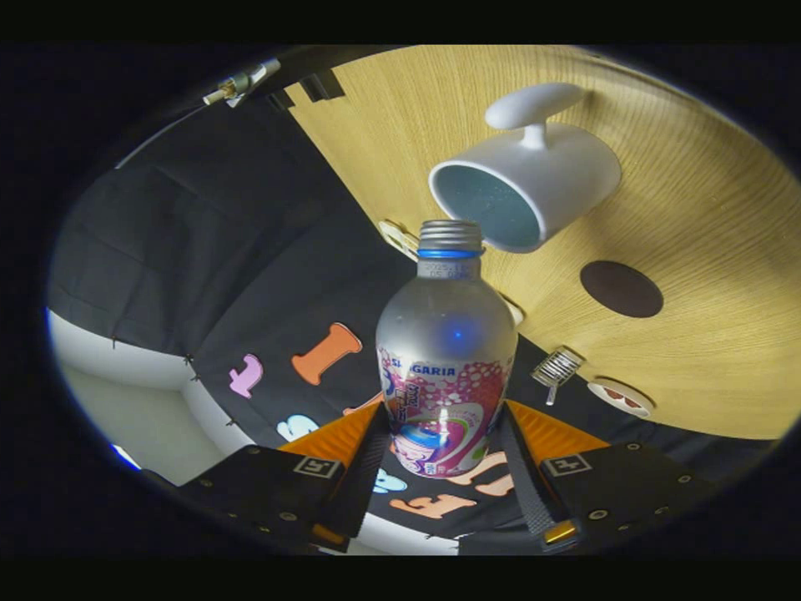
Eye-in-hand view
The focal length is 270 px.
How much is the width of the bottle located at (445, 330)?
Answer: Side to side, the width of the bottle located at (445, 330) is about 5.3 cm.
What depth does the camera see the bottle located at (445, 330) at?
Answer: The bottle located at (445, 330) lies at roughly 9.2 cm from the camera.
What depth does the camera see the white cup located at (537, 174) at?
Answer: From where the picture was taken, the white cup located at (537, 174) is about 9.0 cm away.
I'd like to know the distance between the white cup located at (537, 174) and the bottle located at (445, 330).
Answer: As the crow flies, the white cup located at (537, 174) to the bottle located at (445, 330) is 7.9 cm.
